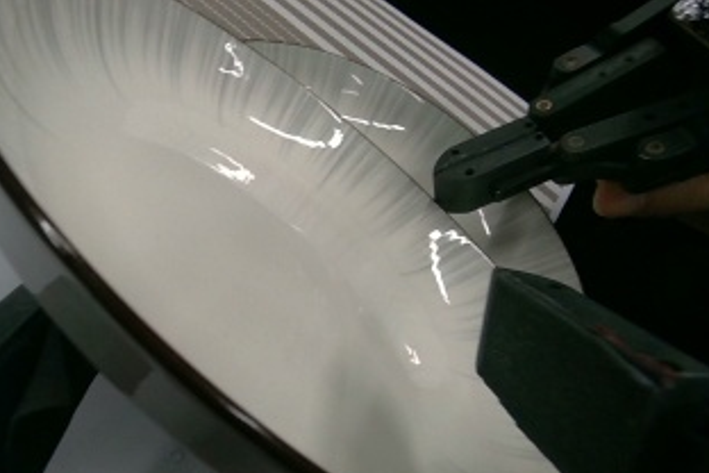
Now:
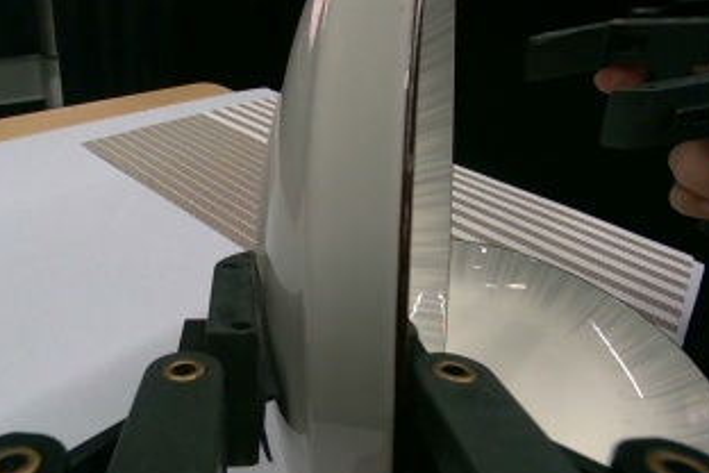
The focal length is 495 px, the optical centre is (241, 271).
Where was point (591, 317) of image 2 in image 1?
hidden
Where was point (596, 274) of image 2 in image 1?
hidden
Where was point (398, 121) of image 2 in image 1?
moved
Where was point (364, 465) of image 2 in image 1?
moved
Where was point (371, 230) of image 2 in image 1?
moved
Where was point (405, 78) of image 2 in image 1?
moved
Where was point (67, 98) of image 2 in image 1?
out of view
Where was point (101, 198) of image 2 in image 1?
out of view
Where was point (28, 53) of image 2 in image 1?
out of view
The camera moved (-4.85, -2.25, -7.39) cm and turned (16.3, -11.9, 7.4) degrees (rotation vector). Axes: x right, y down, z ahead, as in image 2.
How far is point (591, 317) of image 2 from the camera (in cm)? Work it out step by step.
In image 1: hidden, so can't triangulate
Depth by eye ~ 28.3 cm
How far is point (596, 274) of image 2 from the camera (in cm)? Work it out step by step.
In image 1: hidden, so can't triangulate
Depth by eye ~ 37.7 cm
